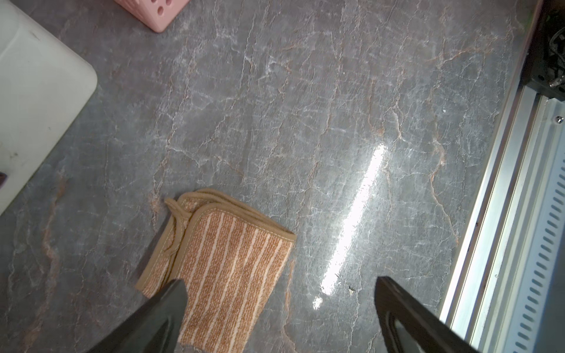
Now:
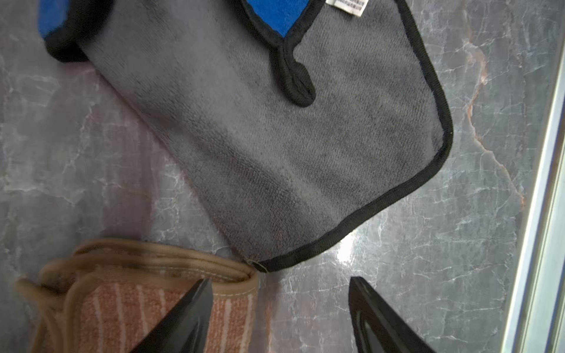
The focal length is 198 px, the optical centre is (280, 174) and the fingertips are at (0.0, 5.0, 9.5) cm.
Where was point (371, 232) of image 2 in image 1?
[363, 233]
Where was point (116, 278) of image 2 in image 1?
[225, 210]
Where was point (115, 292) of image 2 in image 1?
[220, 218]
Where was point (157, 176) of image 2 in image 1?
[250, 163]
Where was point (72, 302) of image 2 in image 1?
[197, 217]
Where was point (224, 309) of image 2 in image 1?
[277, 244]
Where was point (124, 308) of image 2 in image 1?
[221, 229]
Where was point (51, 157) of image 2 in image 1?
[196, 137]
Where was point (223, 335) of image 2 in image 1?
[269, 263]
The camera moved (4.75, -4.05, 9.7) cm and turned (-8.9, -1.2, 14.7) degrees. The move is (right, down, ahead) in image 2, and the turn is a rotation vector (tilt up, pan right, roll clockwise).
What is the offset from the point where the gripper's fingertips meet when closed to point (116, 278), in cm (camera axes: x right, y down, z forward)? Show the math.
In image 1: (225, 210)
Lens distortion: small
Corrected for the turn = (225, 210) rotated by (8.9, 1.2, -14.7) degrees = (237, 191)
Disparity in x = 237 - 116 = 121 px
Pixels from centre = 237 - 280 = -43 px
Depth = (focal length * move right - pixels from centre * move ahead) / disparity = (198 * 4.75 - (-43) * 9.7) / 121 = (940.5 - (-417.1)) / 121 = 1357.6 / 121 = 11.2 cm
Right of the camera ~ -9.3 cm
Down from the camera ~ 5.5 cm
Offset = (right, down, depth) - fingertips = (-9.3, 5.5, 11.2) - (0.0, 5.0, 9.5) = (-9.3, 0.5, 1.7) cm
Between the fingers? no
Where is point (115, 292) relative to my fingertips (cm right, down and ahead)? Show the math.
In image 1: (220, 218)
Lens distortion: small
Corrected for the turn = (220, 218) rotated by (8.9, 1.2, -14.7) degrees = (235, 199)
Disparity in x = 235 - 115 = 120 px
Pixels from centre = 235 - 280 = -45 px
Depth = (focal length * move right - pixels from centre * move ahead) / disparity = (198 * 4.75 - (-45) * 9.7) / 120 = (940.5 - (-436.5)) / 120 = 1377 / 120 = 11.5 cm
Right of the camera ~ -9.6 cm
Down from the camera ~ 6.4 cm
Offset = (right, down, depth) - fingertips = (-9.6, 6.4, 11.5) - (0.0, 5.0, 9.5) = (-9.6, 1.4, 2.0) cm
Between the fingers? no
